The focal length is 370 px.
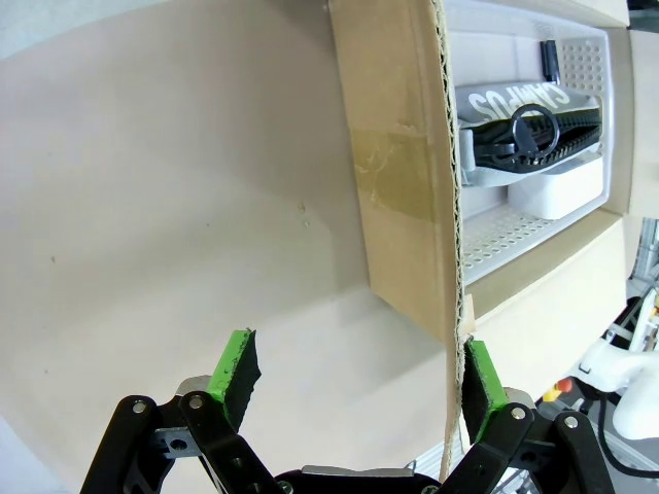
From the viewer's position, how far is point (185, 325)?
27.5 centimetres

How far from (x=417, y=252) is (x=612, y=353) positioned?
2.514ft

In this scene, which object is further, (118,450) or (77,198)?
(77,198)

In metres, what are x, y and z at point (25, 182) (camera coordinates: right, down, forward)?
(-0.205, -0.047, 0.188)

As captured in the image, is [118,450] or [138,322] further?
[138,322]

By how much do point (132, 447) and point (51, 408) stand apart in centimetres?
25.9

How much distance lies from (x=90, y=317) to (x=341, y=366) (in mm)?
237

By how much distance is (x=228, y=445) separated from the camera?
7.9 centimetres

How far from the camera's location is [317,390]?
1.170ft

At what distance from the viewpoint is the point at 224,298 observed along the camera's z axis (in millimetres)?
283

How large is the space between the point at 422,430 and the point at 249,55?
495 mm

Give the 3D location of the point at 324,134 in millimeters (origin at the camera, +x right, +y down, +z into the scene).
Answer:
(-4, -91, 278)

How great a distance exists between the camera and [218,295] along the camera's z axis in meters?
0.28

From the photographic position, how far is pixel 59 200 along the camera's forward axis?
20.4 centimetres

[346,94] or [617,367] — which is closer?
[346,94]

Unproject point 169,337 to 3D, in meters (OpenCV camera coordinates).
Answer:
(-0.126, 0.066, 0.271)

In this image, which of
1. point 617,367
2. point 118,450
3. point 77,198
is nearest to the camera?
point 118,450

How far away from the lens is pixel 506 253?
0.32m

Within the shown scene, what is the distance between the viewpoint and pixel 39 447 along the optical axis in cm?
23.6

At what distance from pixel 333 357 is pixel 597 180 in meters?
0.35

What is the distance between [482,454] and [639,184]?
460 millimetres

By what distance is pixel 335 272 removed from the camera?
0.32 meters

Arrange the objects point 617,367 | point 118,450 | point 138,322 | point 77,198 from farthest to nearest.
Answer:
point 617,367 → point 138,322 → point 77,198 → point 118,450
